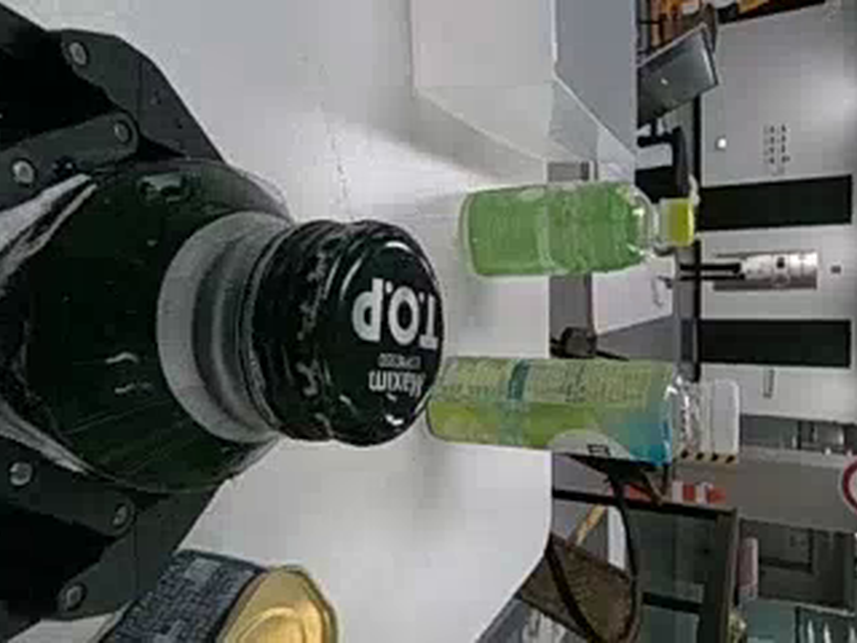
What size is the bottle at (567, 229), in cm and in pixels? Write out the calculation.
Real size: about 15.2 cm
Edges: (461, 229), (692, 229)
Size in pixels = 692 - 461 = 231 px
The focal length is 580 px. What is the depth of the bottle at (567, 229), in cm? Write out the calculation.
Distance from the camera = focal length * real size / size in pixels = 580 * 15.2 / 231 = 38.2 cm
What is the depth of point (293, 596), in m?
0.19
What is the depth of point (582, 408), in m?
0.32
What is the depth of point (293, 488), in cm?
25.9
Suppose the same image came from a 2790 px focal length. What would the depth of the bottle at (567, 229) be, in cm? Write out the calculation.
Distance from the camera = focal length * real size / size in pixels = 2790 * 15.2 / 231 = 183.6 cm
